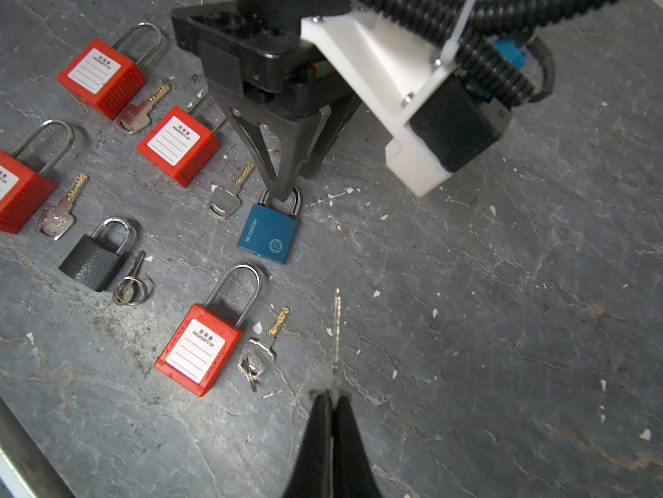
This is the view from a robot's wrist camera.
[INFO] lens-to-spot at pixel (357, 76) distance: 4.6 inches
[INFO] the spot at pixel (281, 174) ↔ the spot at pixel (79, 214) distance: 6.7 inches
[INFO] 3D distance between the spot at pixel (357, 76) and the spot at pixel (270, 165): 3.9 inches
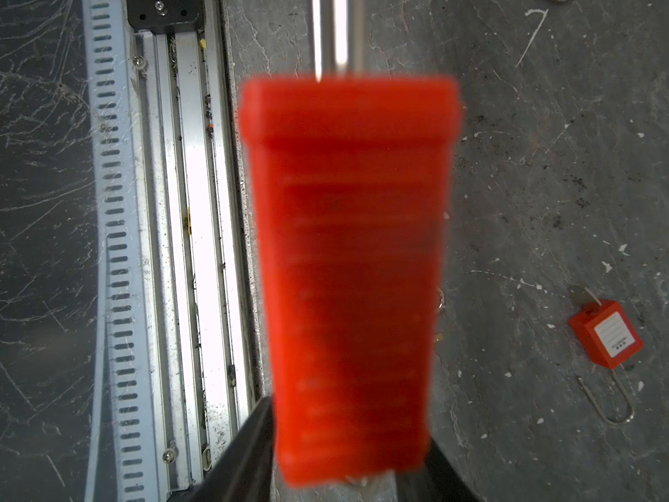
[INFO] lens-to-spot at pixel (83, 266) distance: 10.5 inches
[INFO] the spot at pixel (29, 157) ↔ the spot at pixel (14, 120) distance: 1.5 inches
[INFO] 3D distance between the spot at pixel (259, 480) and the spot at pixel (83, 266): 11.5 inches
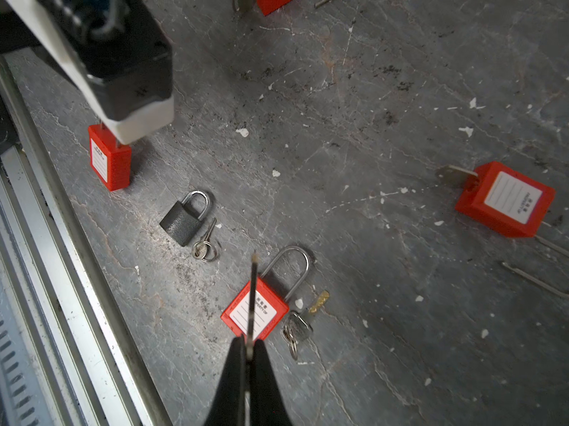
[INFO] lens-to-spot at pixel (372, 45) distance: 9.7 inches
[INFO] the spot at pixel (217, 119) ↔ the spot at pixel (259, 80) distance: 2.2 inches
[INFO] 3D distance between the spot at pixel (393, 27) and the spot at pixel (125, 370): 15.7 inches
